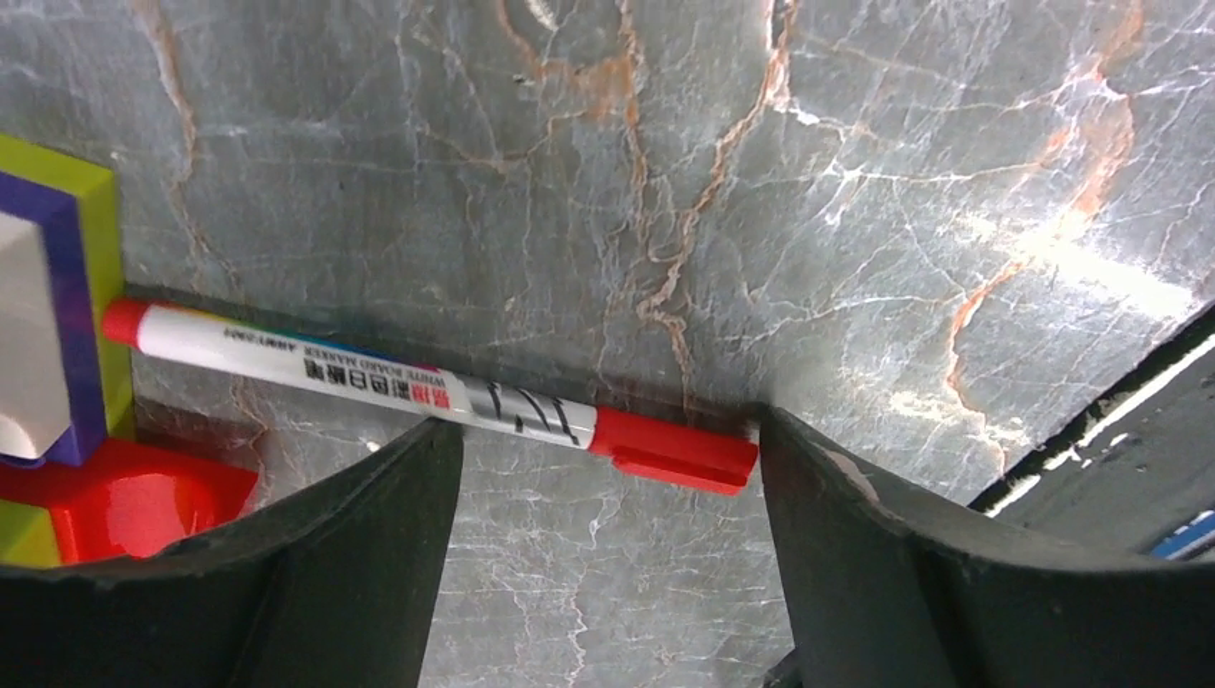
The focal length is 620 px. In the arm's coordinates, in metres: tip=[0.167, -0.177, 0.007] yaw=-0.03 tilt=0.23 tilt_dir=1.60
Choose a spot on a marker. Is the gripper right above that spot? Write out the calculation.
Marker: at (689, 457)
Where the gripper would land: (608, 423)
Gap right in the picture ≈ 0.019 m
Gap up in the picture ≈ -0.006 m
Picture right, in the arm's axes = (cos(yaw), sin(yaw)) = (cos(-0.03), sin(-0.03)) = (1.000, -0.030)
Picture up, in the arm's axes = (-sin(yaw), cos(yaw)) = (0.030, 1.000)
Move = gap right × picture right + gap up × picture up = 0.019 × (1.000, -0.030) + (-0.006) × (0.030, 1.000) = (0.019, -0.007) m
Target = tip + move = (0.167, -0.177) + (0.019, -0.007) = (0.186, -0.184) m
Length of the move = √(0.019² + (-0.007)²) = 0.02025 m
Lined up (within 0.02 m)? 0.02025 ≥ 0.02, so no
